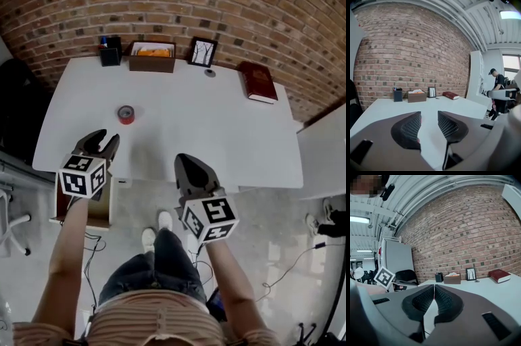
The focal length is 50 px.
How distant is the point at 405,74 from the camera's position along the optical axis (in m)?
0.495

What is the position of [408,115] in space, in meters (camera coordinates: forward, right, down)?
(0.078, -0.049, 0.057)

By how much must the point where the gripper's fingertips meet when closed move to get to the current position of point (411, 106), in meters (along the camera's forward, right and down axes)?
(0.293, -0.205, 0.132)

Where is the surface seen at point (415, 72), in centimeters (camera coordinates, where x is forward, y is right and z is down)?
(55.1, -23.5, -16.0)

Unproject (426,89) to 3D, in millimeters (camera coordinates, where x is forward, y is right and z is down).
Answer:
(670, -119, 57)

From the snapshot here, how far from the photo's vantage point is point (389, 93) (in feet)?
1.376

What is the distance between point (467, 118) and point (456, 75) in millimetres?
998

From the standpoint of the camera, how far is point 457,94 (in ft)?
3.570

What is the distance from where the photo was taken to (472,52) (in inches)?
43.57

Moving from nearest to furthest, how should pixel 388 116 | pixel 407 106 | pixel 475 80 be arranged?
pixel 388 116, pixel 407 106, pixel 475 80

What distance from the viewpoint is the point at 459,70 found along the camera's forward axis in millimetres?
1005

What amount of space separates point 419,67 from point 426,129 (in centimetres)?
59.0

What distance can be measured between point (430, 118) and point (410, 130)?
0.896ft

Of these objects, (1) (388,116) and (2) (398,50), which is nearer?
(1) (388,116)

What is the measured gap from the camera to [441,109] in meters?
0.424

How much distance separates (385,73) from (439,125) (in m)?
0.630

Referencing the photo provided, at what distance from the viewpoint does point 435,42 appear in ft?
2.016

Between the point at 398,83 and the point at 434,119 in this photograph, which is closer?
the point at 434,119

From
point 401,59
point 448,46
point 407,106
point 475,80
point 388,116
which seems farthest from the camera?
point 475,80

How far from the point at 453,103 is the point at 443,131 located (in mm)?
529

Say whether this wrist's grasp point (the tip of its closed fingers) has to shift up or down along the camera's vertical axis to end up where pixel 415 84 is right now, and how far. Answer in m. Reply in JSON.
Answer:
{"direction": "up", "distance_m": 0.072}

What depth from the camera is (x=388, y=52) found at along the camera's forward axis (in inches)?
13.51

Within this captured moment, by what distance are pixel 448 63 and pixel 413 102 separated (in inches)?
30.97

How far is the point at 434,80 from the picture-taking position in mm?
715

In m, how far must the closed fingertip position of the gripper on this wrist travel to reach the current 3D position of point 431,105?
0.401

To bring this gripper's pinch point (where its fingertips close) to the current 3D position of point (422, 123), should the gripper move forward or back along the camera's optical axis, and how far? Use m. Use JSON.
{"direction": "forward", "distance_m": 0.135}

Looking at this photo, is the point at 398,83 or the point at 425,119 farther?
the point at 398,83
